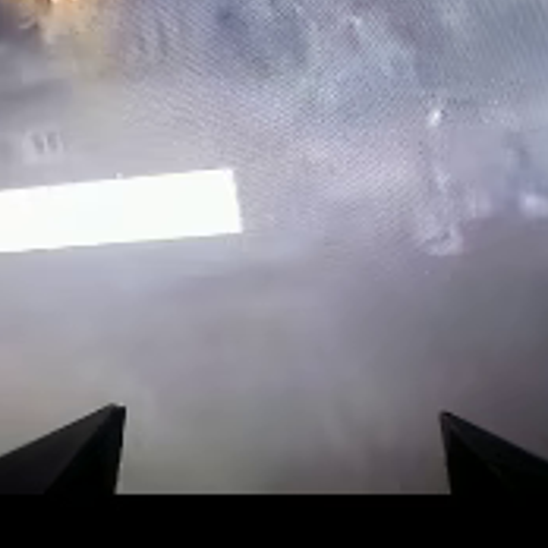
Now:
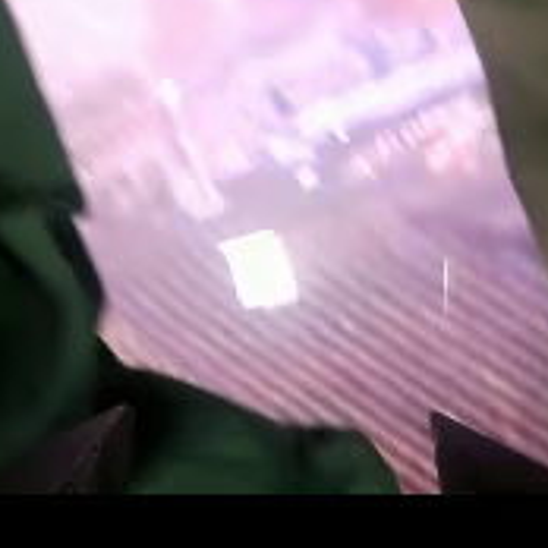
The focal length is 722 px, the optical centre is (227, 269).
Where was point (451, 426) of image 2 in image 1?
on the gripper
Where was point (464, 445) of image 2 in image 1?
on the gripper
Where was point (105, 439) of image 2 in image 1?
on the gripper
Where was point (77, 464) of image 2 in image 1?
on the gripper
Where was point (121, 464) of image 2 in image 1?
on the gripper
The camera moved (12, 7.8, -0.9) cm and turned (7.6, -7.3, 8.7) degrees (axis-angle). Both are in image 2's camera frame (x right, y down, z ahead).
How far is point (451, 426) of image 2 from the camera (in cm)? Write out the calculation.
In image 1: it moves with the camera, so can't triangulate
Depth ≈ 15.1 cm
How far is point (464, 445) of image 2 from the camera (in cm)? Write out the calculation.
In image 1: it moves with the camera, so can't triangulate
Depth ≈ 14.0 cm
